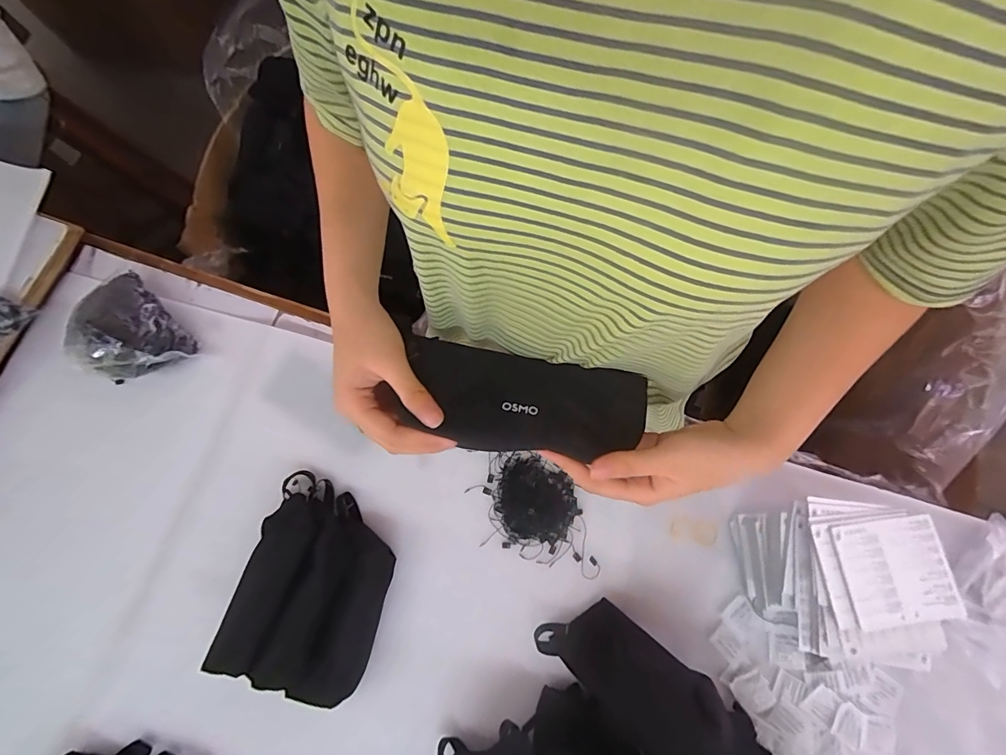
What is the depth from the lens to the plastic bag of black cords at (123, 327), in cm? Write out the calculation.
Edge pixels: (89, 292), (158, 369)
Real size across the view ≈ 13.9 cm
Apparent size = √((158 - 89)² + (369 - 292)²) = 103 px
Focal length ≈ 440 px
Depth = focal length × real size / apparent size = 440 × 13.9 / 103 = 59.4 cm
